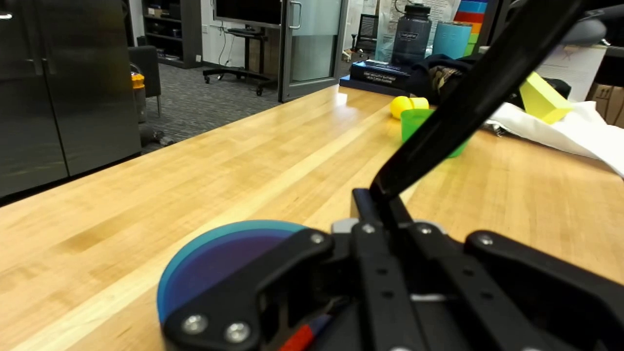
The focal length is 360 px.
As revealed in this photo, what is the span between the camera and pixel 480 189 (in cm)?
48.0

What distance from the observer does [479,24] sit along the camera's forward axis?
100.2cm

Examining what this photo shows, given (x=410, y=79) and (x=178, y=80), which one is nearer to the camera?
(x=410, y=79)

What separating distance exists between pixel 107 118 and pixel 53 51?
510 millimetres

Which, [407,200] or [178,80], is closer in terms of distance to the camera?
[407,200]

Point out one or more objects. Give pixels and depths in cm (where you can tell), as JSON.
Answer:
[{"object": "black utensil", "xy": [466, 104], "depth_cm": 10.5}, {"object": "blue bowl", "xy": [219, 264]}]

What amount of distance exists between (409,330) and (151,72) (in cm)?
347.1

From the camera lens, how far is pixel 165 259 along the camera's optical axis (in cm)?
30.8

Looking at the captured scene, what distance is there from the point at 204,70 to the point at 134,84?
2.525 m

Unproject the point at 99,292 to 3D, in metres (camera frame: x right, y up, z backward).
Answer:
(-0.161, -0.089, -0.270)

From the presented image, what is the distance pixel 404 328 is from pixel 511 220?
404 millimetres

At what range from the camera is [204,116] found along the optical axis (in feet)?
11.977

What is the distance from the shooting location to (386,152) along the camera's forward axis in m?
0.569

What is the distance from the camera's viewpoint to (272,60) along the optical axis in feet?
15.641

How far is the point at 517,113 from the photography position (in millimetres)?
675

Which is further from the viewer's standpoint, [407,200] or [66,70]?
[66,70]

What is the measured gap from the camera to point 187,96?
167.67 inches

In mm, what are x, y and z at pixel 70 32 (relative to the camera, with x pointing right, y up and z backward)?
(-1365, 805, -2020)
